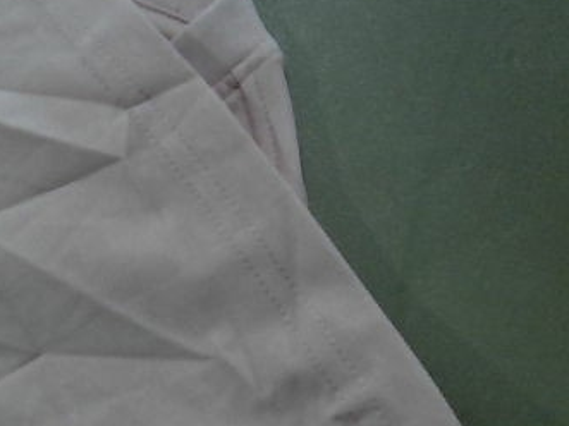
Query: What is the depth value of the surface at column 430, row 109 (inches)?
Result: The camera is 7.9 inches from the surface at column 430, row 109.
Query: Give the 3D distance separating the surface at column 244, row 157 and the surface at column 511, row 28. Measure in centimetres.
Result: I get 7.3 centimetres.
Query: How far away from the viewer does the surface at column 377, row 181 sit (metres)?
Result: The depth is 0.195 metres.
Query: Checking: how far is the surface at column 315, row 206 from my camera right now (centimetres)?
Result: It's 19.4 centimetres away.
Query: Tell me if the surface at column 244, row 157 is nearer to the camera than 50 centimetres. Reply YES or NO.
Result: YES.
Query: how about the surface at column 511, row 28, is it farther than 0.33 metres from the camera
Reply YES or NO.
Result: NO.
